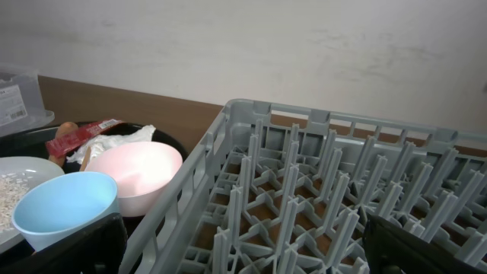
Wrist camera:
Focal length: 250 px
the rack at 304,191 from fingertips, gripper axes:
Right: 0.092 meters, then down: 0.155 meters, then forward: 0.227 meters.
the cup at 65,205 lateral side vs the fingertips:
Left.
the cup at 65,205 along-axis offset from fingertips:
0.112 meters.
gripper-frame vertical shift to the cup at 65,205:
Down: 0.087 meters.
